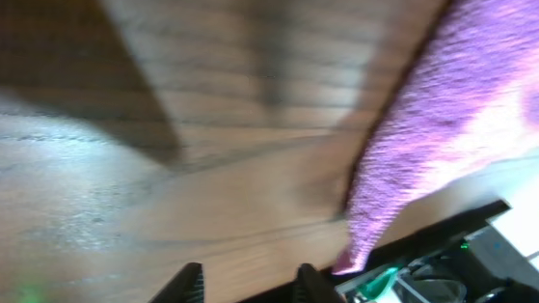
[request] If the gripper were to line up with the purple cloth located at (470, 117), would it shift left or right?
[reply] right
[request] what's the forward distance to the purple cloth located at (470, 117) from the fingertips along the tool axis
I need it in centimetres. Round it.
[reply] 4
